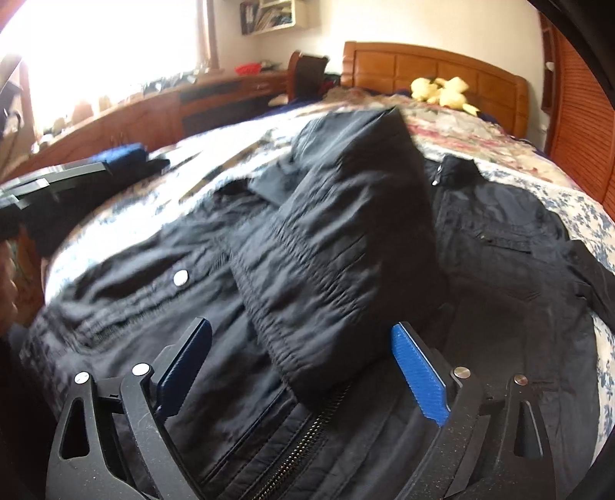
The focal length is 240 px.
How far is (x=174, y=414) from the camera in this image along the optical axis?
6.1cm

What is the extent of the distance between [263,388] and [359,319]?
0.205 feet

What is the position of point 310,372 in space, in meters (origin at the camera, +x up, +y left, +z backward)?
(-0.053, -0.004, -0.099)

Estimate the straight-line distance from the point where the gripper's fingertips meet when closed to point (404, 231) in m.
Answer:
0.079

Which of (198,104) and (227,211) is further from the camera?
(198,104)

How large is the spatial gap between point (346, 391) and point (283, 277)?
7.0cm

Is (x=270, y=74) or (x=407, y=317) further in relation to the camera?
(x=270, y=74)

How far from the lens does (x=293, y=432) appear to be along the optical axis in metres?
0.091

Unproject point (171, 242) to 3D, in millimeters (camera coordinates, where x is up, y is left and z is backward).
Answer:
(14, 139, -227)

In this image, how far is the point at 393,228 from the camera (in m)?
0.125

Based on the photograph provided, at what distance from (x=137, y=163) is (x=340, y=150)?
488mm

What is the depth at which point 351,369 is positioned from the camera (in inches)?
4.30

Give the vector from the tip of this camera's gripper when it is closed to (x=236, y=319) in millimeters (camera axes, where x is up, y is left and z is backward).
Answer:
(-6, 43, -18)

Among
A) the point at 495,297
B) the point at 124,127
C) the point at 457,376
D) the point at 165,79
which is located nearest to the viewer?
the point at 457,376

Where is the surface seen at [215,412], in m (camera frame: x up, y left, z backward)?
(-0.080, 0.043, -0.095)

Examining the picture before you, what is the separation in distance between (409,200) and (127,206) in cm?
43.0

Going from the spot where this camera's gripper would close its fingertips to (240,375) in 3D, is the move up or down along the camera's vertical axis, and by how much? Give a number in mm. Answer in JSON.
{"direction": "down", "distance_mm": 29}

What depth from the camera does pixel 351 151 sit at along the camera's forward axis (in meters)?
0.125

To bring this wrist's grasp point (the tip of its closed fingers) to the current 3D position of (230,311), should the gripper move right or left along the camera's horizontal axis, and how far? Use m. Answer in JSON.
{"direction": "left", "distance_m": 0.049}

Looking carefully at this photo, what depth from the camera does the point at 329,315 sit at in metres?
0.108

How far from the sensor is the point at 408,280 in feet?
0.417

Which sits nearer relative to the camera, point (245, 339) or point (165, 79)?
point (245, 339)

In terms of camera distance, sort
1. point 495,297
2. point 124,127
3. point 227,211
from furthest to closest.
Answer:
point 124,127, point 227,211, point 495,297

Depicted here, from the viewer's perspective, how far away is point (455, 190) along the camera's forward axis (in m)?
0.321

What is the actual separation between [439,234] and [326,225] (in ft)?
0.605

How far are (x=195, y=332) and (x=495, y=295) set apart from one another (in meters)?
0.234

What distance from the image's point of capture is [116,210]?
0.321 m
